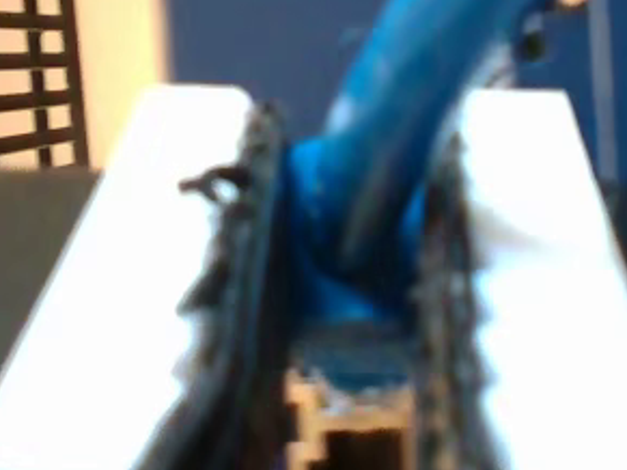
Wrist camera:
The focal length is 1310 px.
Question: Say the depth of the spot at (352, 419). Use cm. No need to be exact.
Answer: 12 centimetres.

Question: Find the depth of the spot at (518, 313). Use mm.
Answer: 76 millimetres.

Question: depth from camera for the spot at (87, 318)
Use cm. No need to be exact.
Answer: 8 centimetres.

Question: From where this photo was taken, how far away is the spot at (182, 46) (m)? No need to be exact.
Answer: 0.12 metres.

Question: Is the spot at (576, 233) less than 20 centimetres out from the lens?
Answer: Yes.

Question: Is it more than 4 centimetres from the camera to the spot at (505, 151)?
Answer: Yes.

